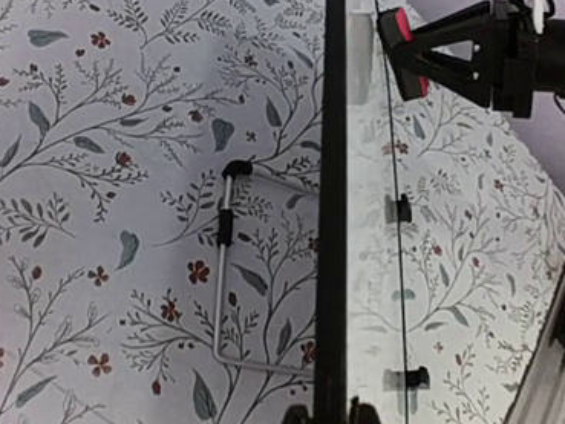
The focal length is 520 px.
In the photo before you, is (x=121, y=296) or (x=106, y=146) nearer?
(x=121, y=296)

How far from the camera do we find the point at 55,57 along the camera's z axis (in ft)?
1.162

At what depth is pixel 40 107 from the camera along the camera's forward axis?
0.331m

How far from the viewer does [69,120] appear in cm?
34.0

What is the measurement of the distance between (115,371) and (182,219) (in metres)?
0.116

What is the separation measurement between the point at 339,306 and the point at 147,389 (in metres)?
0.225

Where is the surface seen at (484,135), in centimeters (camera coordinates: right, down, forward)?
(26.3, -9.7, 63.9)

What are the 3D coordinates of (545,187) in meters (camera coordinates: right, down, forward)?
(0.370, -0.029, 0.671)

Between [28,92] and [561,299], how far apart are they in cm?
59.2

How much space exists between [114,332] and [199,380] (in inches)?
2.34

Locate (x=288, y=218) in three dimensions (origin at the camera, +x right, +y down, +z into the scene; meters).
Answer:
(0.005, 0.005, 0.405)

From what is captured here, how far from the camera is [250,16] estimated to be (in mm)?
495

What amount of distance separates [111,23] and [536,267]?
522mm

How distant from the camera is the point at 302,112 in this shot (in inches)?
18.50

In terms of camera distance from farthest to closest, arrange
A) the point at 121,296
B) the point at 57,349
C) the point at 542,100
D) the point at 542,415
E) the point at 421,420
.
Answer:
the point at 542,100 > the point at 542,415 > the point at 421,420 > the point at 121,296 > the point at 57,349

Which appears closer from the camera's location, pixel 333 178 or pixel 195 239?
pixel 333 178

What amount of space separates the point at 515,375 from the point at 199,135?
1.208 ft

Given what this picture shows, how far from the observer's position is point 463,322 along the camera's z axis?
1.491 feet

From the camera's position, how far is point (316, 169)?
0.444m

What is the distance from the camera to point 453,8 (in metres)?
0.717

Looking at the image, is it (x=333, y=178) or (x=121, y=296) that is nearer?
(x=333, y=178)

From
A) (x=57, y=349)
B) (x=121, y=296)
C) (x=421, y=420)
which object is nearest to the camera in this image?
(x=57, y=349)

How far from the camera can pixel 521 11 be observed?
0.322 metres
